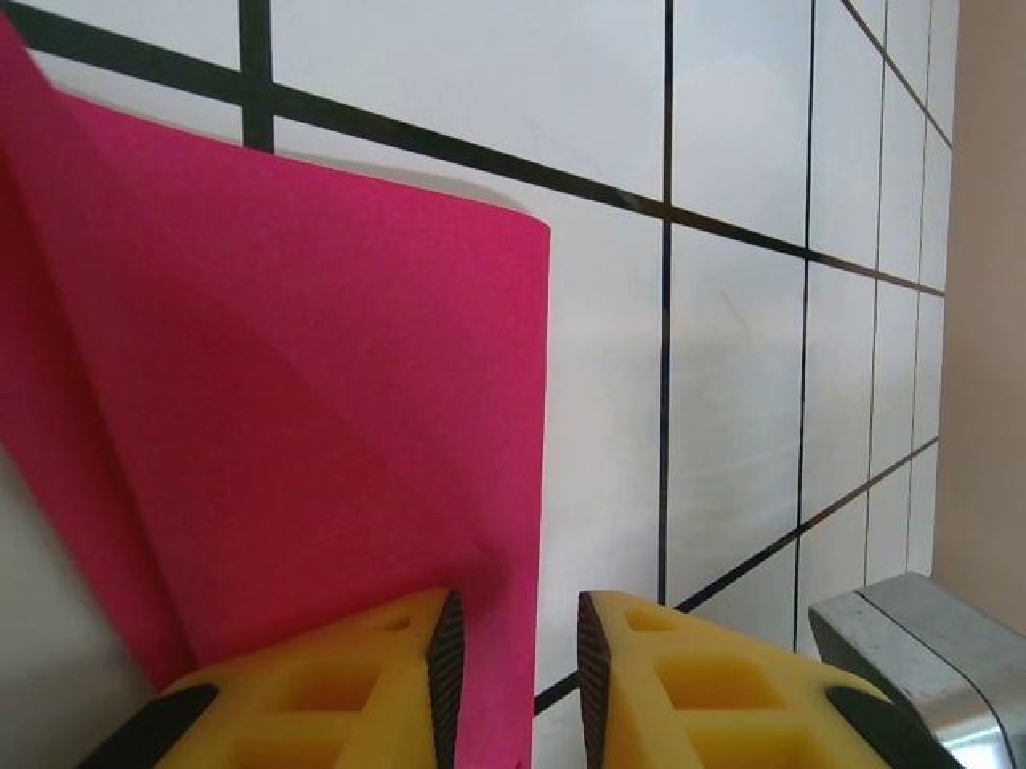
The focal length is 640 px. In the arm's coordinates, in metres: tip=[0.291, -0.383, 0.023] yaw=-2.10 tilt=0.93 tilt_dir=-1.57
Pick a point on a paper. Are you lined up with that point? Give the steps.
Paper: at (273, 396)
Spot straight below the gripper: (470, 601)
Offset right in the image ~ -0.032 m
Offset up in the image ~ 0.033 m
Image right, in the arm's axes = (cos(yaw), sin(yaw)) = (cos(-2.10), sin(-2.10)) = (-0.505, -0.863)
Image up, in the arm's axes = (-sin(yaw), cos(yaw)) = (0.863, -0.505)
Move = offset right * image right + offset up * image up = -0.032 * (-0.505, -0.863) + 0.033 * (0.863, -0.505) = (0.045, 0.011) m
Target = tip + move = (0.291, -0.383) + (0.045, 0.011) = (0.336, -0.372) m
Distance to move = sqrt(0.045**2 + 0.011**2) = 0.046 m
Lined up (within 0.02 m)? 0.046 >= 0.02, so no
